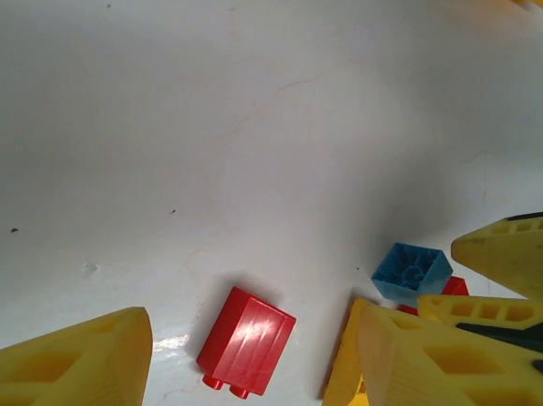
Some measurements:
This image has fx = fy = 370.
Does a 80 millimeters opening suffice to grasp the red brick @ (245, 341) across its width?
yes

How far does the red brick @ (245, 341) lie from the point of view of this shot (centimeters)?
about 16.3 centimeters

